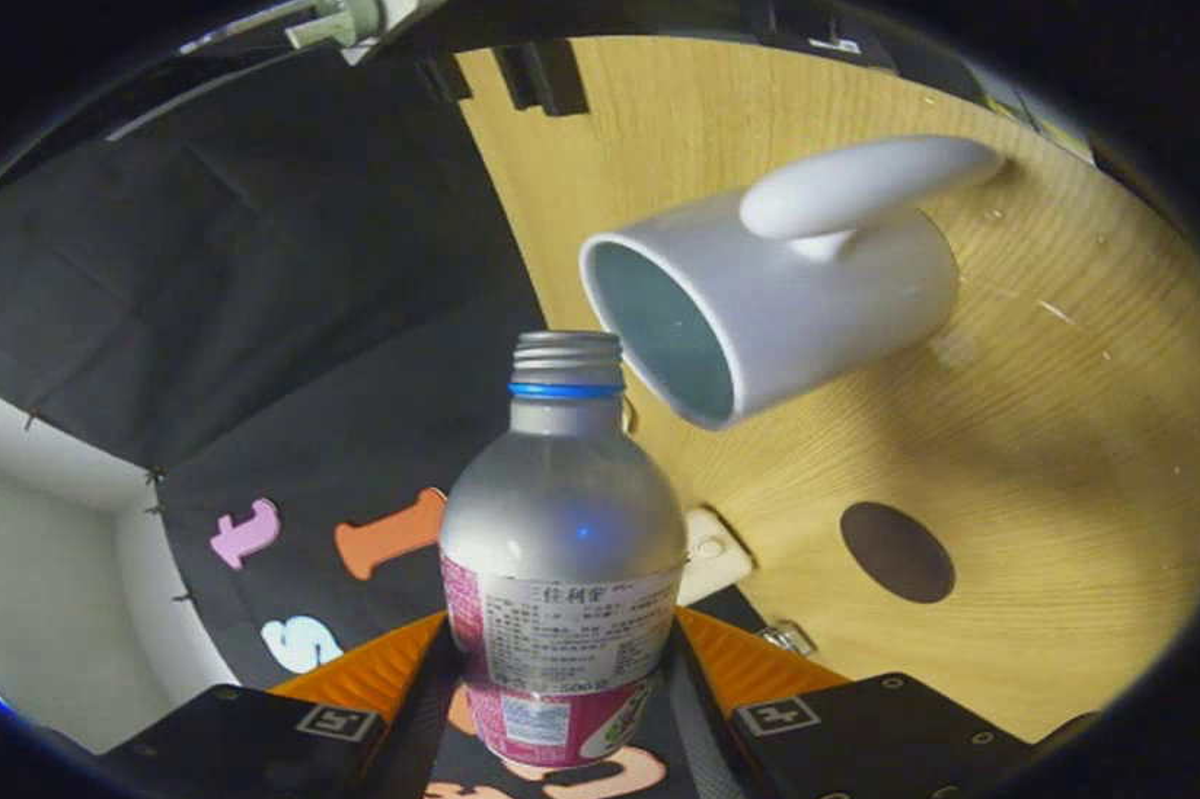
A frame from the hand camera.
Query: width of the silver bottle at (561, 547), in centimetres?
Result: 5.9 cm
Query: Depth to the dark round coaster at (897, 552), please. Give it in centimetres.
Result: 20.9 cm
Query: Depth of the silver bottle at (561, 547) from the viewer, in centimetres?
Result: 9.8 cm
